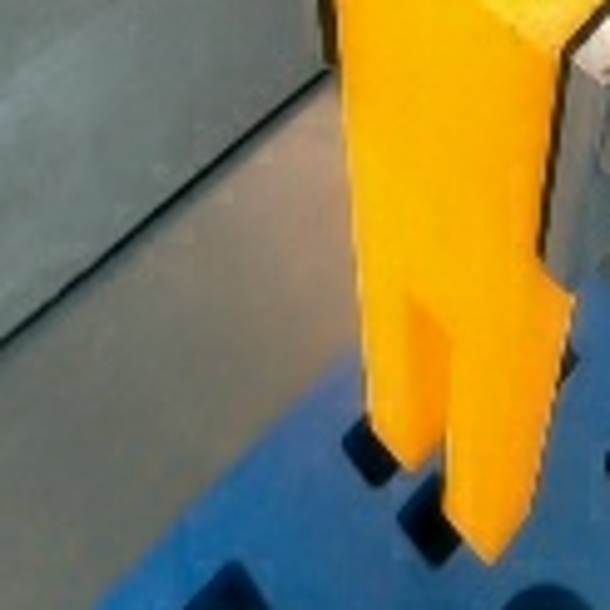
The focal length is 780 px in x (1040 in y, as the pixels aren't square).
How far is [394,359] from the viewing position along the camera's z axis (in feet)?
0.656

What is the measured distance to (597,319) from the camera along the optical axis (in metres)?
0.310

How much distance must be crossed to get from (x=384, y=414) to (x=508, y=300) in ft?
0.284

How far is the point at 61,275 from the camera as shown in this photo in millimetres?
410

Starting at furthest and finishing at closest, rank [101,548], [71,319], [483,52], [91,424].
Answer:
[71,319], [91,424], [101,548], [483,52]

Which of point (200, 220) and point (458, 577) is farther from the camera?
point (200, 220)

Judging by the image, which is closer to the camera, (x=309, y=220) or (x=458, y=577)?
(x=458, y=577)

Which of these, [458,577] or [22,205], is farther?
[22,205]

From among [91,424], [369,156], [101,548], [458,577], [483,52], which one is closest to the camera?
[483,52]

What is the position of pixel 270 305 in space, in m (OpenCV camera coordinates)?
(-0.016, 0.000, 0.396)

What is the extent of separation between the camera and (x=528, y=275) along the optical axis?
137mm

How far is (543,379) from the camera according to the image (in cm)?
16.6

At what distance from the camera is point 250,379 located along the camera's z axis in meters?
0.378

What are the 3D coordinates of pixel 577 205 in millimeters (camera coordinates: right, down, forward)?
(41, -11, 113)

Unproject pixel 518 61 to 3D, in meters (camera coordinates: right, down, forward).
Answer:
(0.031, -0.027, 0.109)

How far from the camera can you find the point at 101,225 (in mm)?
419

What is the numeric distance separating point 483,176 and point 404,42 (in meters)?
0.022

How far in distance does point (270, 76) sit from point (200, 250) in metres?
0.092

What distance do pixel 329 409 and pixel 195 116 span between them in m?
0.184

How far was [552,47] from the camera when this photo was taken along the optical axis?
0.338ft

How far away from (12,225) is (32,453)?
0.289 feet

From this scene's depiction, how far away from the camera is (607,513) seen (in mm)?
273

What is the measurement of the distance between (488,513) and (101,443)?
0.218 metres
